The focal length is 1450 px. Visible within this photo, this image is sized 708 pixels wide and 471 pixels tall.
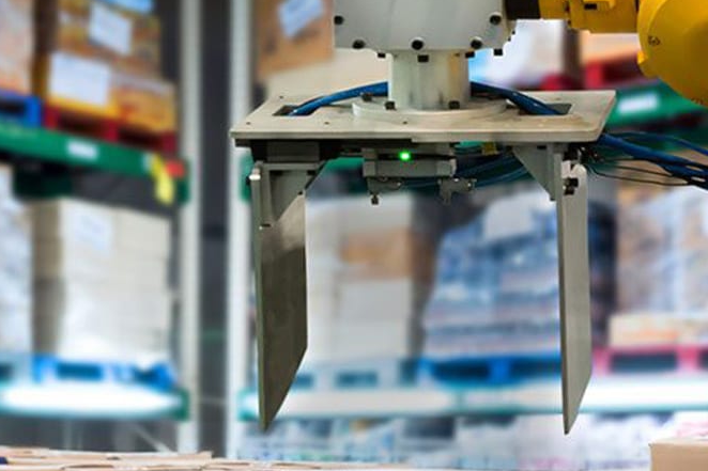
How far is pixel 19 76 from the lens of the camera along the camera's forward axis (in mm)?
5209

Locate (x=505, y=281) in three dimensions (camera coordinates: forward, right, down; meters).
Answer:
(4.90, 0.50, 0.15)

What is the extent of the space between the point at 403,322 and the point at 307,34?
1222 millimetres

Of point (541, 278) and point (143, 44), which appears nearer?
point (541, 278)

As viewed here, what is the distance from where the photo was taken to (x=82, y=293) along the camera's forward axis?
5.35 meters

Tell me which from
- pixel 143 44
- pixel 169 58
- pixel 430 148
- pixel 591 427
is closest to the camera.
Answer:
pixel 430 148

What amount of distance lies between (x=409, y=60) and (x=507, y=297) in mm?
3680

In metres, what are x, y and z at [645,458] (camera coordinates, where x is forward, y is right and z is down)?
(3.47, 0.69, 0.53)

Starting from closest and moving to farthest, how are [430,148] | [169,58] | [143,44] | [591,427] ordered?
[430,148] < [591,427] < [143,44] < [169,58]

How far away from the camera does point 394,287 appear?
514 centimetres

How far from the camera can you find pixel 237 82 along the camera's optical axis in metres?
6.01

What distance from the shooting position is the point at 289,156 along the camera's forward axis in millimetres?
1215

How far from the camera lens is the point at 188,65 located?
248 inches

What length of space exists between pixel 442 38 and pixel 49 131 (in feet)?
14.0

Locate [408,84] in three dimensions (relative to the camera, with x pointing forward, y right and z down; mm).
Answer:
(1248, 46, -129)

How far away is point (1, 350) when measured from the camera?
4.99 m

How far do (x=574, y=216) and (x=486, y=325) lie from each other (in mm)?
3748

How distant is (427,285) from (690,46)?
13.1ft

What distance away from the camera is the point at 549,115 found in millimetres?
1240

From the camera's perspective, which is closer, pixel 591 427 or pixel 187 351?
pixel 591 427

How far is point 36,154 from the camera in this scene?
5276mm

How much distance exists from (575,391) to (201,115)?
20.4 ft

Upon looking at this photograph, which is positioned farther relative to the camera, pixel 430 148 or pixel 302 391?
pixel 302 391
